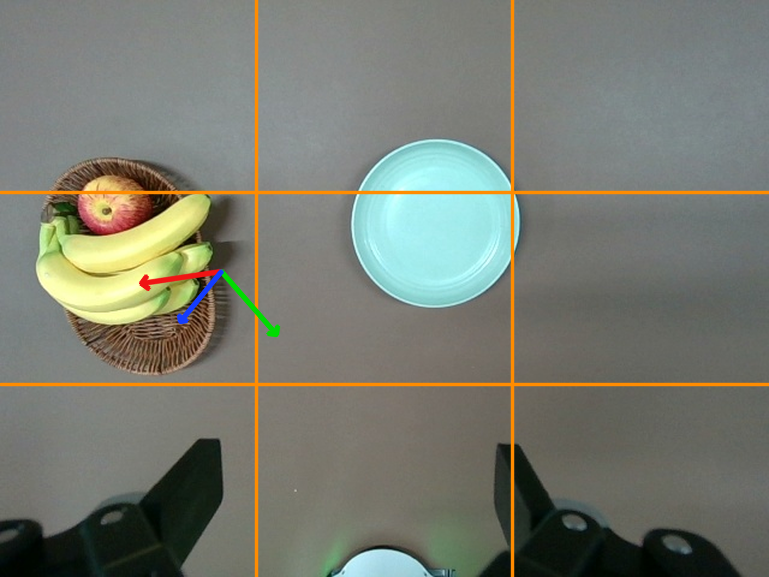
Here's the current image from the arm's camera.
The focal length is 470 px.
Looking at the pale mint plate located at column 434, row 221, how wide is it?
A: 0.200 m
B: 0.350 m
A
